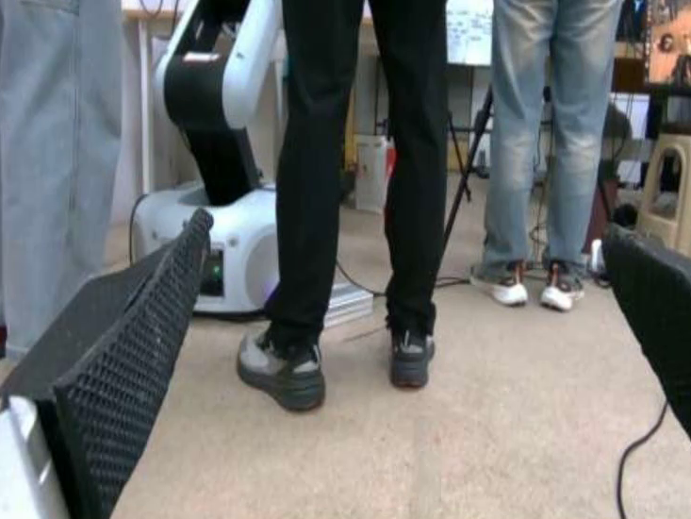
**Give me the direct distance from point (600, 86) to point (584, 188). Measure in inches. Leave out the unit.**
8.7

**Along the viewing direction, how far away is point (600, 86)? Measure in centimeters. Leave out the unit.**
124.2

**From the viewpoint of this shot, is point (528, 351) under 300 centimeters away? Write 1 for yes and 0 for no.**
1

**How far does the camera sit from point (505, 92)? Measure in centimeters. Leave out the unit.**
128.9

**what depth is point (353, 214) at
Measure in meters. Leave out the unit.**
2.389

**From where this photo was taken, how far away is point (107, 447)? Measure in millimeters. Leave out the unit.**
76

